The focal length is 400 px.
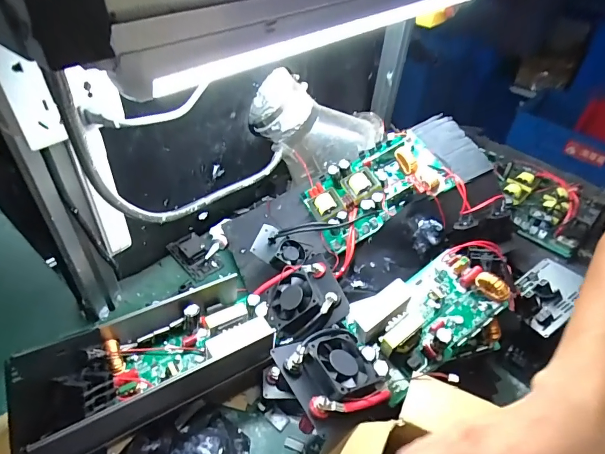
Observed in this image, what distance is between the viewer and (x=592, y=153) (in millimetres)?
1461

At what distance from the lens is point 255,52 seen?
12.62 inches

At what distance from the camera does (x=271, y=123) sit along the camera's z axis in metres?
0.659

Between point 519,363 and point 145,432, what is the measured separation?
1.559ft

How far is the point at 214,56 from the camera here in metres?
0.289

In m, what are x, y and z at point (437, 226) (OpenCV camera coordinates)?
(0.189, -0.001, 0.554)

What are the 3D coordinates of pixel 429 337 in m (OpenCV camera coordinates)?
(0.144, 0.126, 0.449)

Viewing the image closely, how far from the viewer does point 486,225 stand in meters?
0.581

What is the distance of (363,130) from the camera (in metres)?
0.701

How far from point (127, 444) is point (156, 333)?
11.3 cm

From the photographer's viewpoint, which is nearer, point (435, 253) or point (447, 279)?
point (447, 279)

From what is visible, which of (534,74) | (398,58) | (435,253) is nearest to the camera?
(435,253)

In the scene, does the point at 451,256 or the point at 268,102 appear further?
the point at 268,102

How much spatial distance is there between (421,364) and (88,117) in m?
0.417

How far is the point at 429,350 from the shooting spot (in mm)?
445

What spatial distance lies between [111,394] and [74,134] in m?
0.252

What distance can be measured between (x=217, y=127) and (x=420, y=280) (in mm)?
371

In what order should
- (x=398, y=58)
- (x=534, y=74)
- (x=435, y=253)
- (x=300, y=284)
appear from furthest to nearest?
1. (x=534, y=74)
2. (x=398, y=58)
3. (x=435, y=253)
4. (x=300, y=284)

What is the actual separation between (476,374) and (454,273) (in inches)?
5.69

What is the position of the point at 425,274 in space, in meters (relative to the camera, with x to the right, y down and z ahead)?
(0.153, 0.059, 0.494)

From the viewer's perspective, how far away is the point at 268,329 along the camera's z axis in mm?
446

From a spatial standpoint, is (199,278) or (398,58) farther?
(398,58)

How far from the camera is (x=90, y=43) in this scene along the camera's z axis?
235 mm
